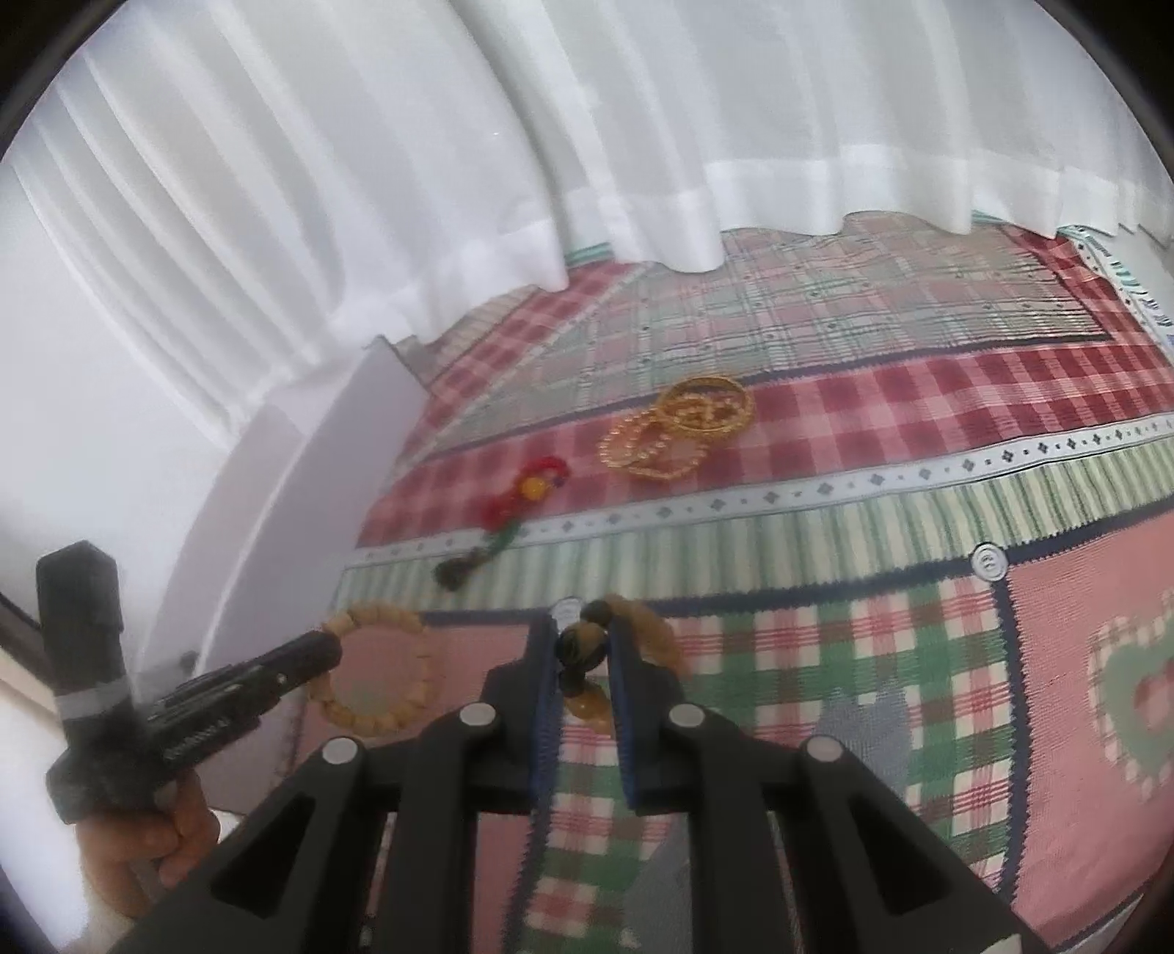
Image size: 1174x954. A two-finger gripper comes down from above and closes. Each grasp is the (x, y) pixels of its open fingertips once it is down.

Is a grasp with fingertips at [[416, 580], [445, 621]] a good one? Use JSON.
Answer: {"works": false, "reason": "misses"}

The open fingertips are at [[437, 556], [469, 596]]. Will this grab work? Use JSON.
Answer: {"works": true}

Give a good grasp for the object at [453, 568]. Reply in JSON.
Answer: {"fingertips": [[442, 556], [467, 591]]}

